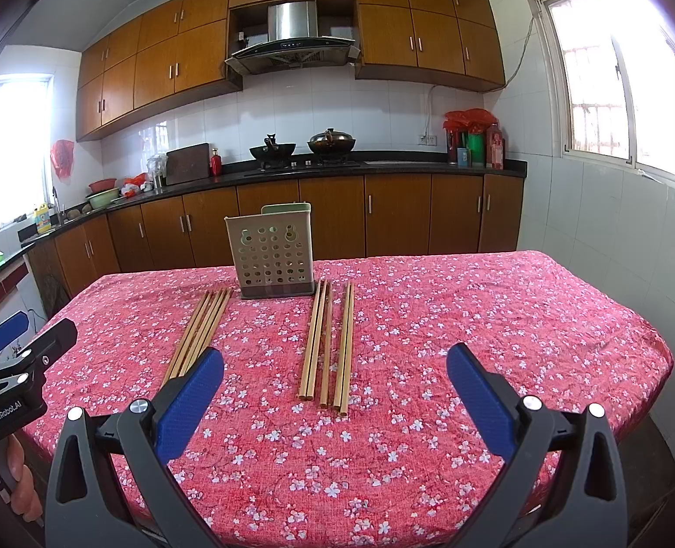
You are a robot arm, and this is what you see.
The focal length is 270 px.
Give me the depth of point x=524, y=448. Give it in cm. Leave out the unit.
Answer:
4.5
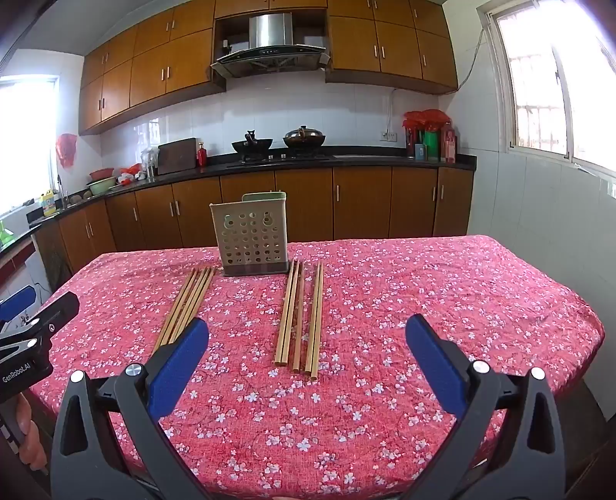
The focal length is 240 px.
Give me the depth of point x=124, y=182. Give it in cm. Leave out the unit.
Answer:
169.3
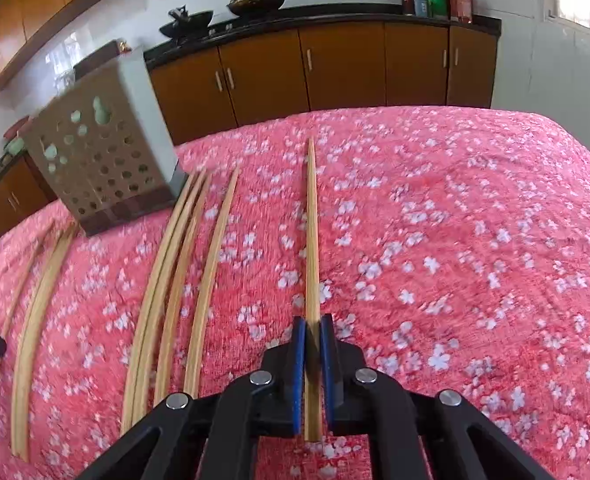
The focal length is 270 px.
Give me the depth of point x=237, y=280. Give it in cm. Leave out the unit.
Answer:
15.5
